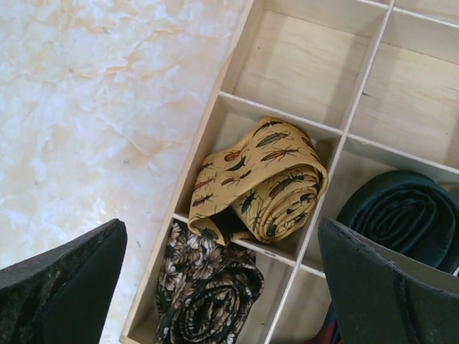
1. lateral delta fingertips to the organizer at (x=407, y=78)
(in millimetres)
Probably 168 millimetres right.
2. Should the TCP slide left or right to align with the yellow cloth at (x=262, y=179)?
Right, as far as I can tell.
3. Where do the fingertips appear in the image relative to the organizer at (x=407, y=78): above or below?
In the image, the fingertips are below the organizer at (x=407, y=78).
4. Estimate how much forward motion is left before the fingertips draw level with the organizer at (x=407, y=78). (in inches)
Around 7.2 inches forward.
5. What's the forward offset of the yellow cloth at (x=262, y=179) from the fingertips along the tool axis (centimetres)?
Still 6.7 centimetres.
